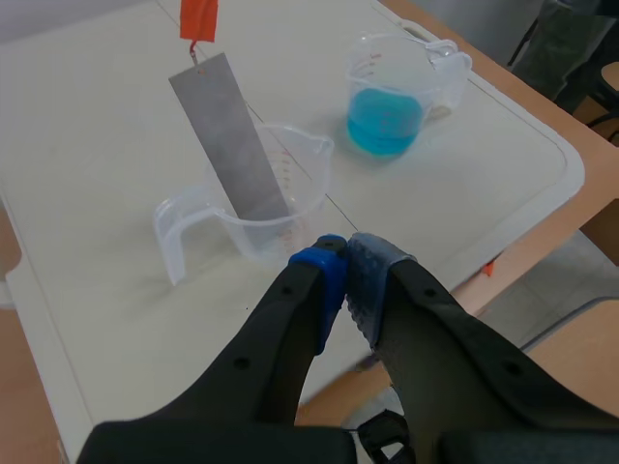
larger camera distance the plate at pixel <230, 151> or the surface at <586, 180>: surface at <586, 180>
